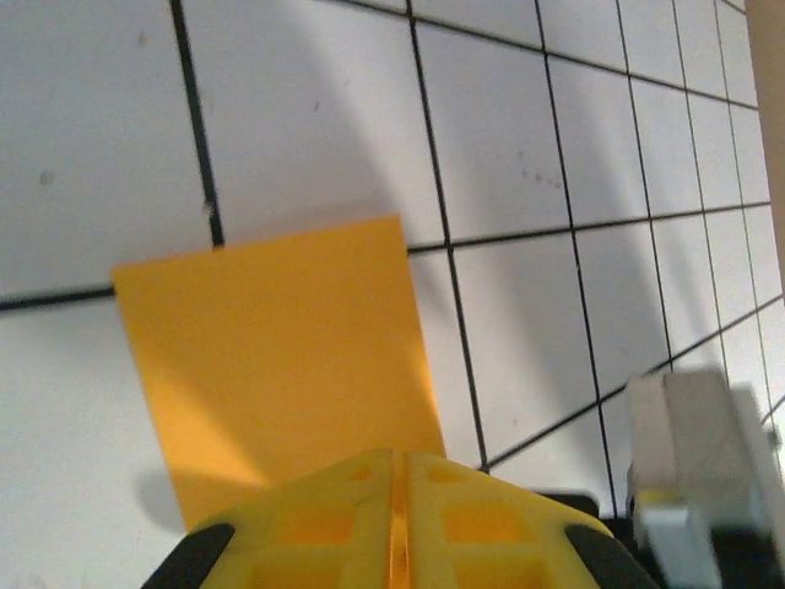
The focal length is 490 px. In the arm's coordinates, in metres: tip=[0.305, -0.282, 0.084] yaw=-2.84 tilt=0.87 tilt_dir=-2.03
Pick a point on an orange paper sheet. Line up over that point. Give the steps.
Orange paper sheet: at (279, 350)
Spot straight below the gripper: (244, 429)
Gap right in the image ≈ 0.011 m
Gap up in the image ≈ 0.025 m
Image right, in the arm's axes = (cos(yaw), sin(yaw)) = (cos(-2.84), sin(-2.84)) = (-0.955, -0.297)
Image up, in the arm's axes = (-sin(yaw), cos(yaw)) = (0.297, -0.955)
Move = gap right × image right + gap up × image up = 0.011 × (-0.955, -0.297) + 0.025 × (0.297, -0.955) = (-0.003, -0.027) m
New position = tip + move = (0.305, -0.282) + (-0.003, -0.027) = (0.302, -0.309) m
Length of the move = √((-0.003)² + (-0.027)²) = 0.027 m
Already lined up (within 0.02 m)? 0.027 ≥ 0.02, so no
